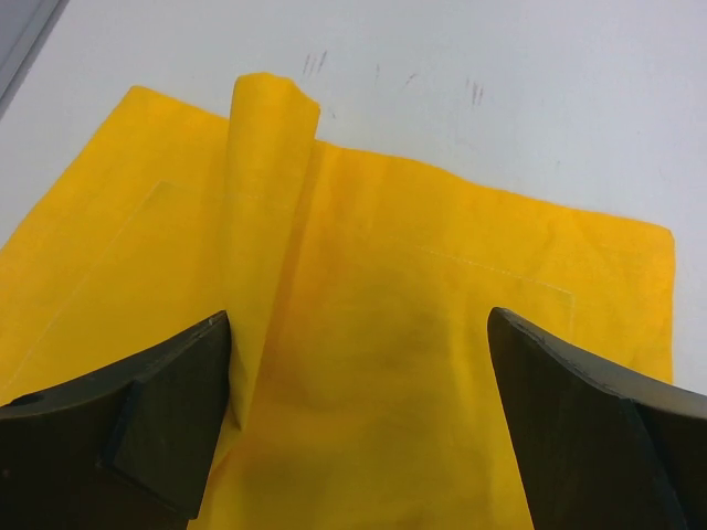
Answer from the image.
What's the length of the vector from the surface at (33, 147) to the surface at (351, 137) (cm)? -> approximately 16.9 cm
What distance separates the surface at (239, 497) from the surface at (165, 103) (cm)? -> approximately 20.1 cm
what is distance of the surface at (239, 497) to the camera
Report lengths in cm. -> approximately 15.7 cm
Compute the depth of the surface at (165, 103) in camera coordinates. Report lengths in cm. -> approximately 23.5 cm
Camera-to-surface at (229, 410) range (cm)? -> approximately 14.9 cm
Camera distance of the surface at (510, 25) (cm)? -> approximately 25.7 cm
How far is the surface at (510, 25) to the surface at (229, 410) (cm)? -> approximately 26.1 cm
